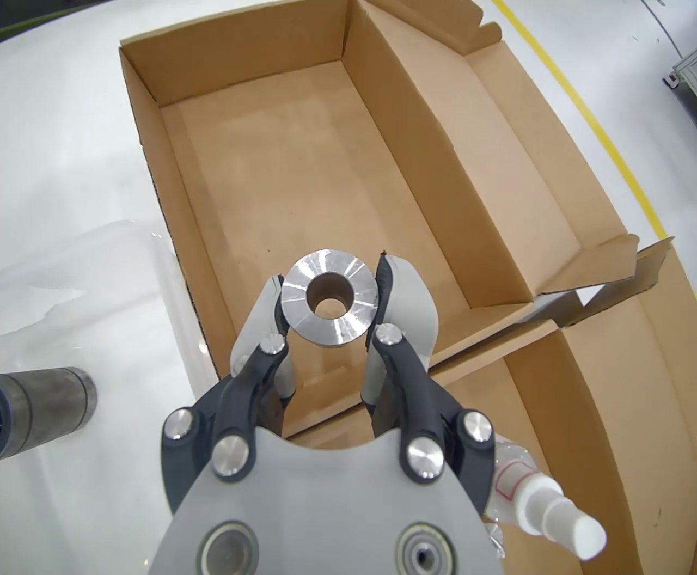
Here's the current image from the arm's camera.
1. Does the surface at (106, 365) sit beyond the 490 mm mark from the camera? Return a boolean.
False
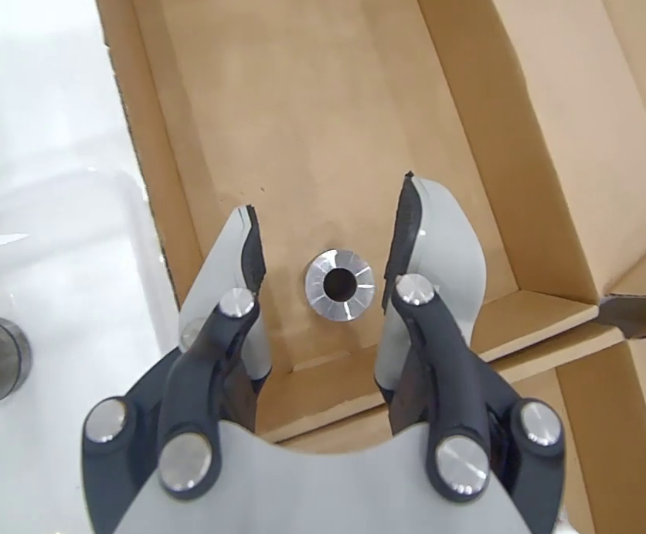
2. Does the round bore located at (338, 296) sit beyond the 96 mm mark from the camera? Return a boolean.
True
